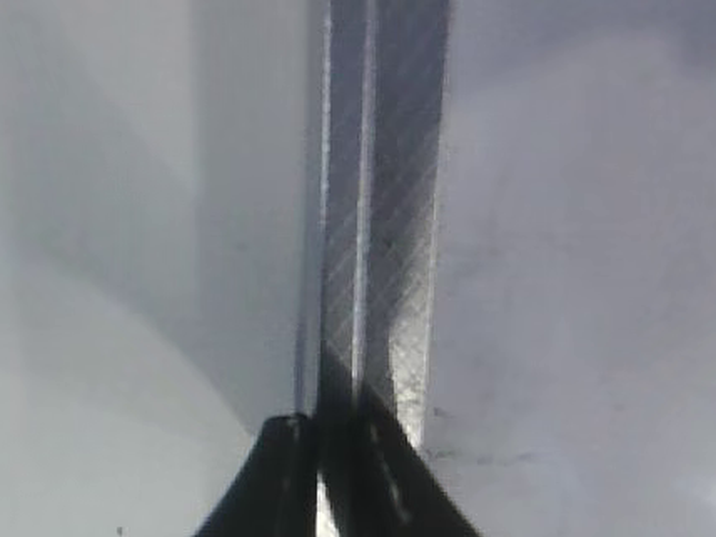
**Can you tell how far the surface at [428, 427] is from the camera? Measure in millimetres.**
approximately 124 millimetres

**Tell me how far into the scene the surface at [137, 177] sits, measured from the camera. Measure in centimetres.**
approximately 11.0 centimetres

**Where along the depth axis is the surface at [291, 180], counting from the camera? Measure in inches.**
approximately 4.4 inches

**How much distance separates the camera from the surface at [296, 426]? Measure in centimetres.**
approximately 11.2 centimetres

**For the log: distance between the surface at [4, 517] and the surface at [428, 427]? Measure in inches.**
approximately 2.6 inches

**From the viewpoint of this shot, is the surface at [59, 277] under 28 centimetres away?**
yes

